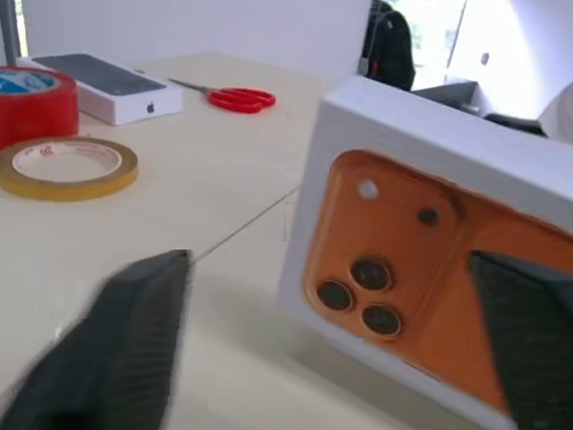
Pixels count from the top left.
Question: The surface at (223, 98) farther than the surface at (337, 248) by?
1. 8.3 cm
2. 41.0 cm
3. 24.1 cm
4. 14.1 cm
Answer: 2

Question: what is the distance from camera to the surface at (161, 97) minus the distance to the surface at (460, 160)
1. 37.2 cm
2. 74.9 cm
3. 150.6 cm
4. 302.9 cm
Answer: 1

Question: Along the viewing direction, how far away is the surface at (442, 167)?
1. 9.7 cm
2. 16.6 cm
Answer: 2

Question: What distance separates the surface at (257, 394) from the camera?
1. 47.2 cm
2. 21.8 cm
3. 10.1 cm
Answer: 2

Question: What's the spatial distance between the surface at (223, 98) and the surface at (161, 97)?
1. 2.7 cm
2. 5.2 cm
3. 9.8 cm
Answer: 3

